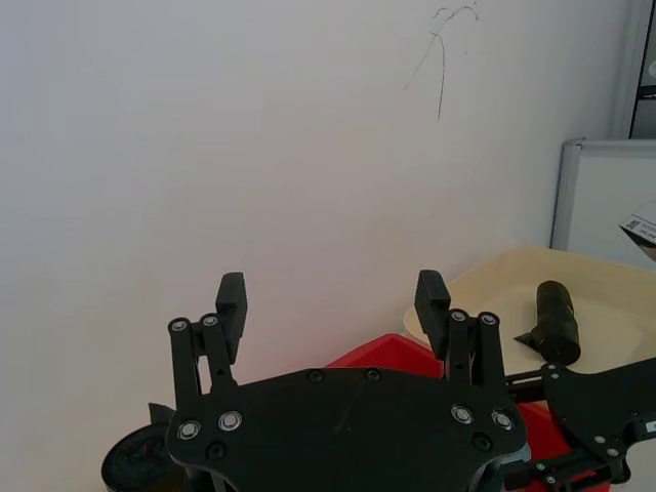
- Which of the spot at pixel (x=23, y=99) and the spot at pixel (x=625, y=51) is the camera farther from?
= spot at pixel (x=625, y=51)
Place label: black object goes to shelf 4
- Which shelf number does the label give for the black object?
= The label says the black object goes to shelf 4.
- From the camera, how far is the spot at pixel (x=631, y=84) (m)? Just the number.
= 0.925
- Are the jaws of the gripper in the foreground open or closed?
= Open
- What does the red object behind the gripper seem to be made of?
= Probably plastic
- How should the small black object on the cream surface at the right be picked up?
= Grip it gently around its thicker body and lift it straight up, keeping clear of the other black arm nearby.
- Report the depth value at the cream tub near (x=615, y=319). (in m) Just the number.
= 0.590
